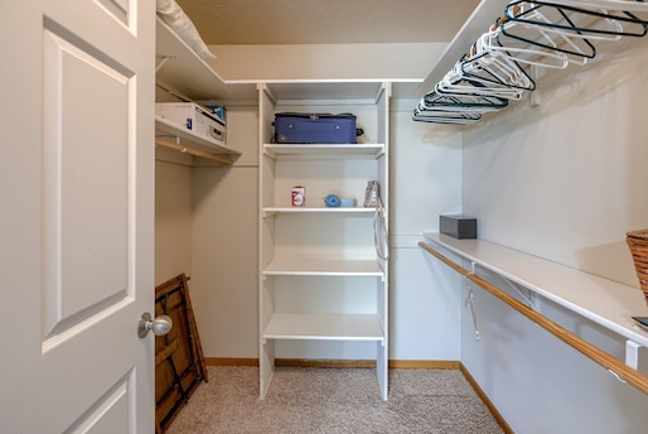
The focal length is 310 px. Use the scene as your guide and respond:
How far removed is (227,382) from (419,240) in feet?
5.55

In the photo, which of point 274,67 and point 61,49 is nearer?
point 61,49

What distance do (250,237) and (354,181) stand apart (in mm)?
900

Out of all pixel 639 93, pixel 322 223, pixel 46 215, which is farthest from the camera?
pixel 322 223

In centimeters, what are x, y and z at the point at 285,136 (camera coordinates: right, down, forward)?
(-25, -53, 202)

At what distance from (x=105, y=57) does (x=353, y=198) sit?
5.86ft

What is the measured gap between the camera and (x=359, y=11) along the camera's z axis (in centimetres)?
187

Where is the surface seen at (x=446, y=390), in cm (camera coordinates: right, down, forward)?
(81, 114, 213)

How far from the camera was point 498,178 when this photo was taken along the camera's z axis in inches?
69.4

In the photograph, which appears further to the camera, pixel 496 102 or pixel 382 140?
pixel 382 140

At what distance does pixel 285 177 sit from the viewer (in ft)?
7.76

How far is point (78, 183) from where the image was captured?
66 centimetres

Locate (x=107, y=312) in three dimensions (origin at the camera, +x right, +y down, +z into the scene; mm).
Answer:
(-516, 224, 763)

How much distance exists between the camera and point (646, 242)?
2.02 feet

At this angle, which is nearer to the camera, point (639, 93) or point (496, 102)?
point (639, 93)

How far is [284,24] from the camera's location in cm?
202

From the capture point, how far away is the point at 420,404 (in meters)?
1.99

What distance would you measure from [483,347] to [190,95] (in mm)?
2555

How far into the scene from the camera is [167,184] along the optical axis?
205 centimetres

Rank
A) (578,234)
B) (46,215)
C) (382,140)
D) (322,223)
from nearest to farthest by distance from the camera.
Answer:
(46,215) → (578,234) → (382,140) → (322,223)

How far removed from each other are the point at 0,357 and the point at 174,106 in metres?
1.48

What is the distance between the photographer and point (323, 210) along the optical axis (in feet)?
6.43

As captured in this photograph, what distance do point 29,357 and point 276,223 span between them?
1.86m
